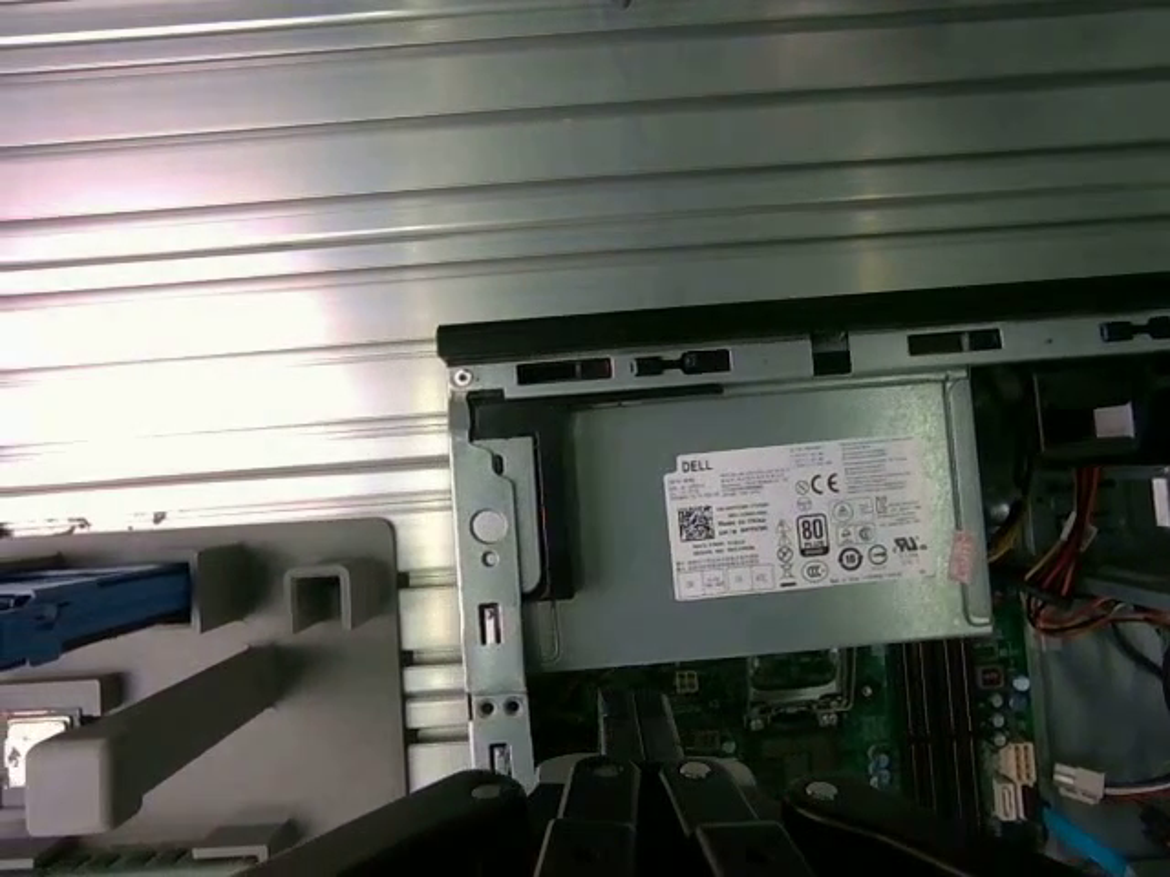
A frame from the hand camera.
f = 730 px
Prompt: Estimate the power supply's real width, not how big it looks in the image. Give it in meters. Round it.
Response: roughly 0.08 m

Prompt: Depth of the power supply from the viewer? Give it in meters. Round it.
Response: That's 0.21 m.

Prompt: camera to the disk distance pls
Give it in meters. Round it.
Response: About 0.26 m.

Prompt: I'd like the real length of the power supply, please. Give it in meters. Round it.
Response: Somewhere around 0.12 m.

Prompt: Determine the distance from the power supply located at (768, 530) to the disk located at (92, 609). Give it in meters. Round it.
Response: Somewhere around 0.24 m.

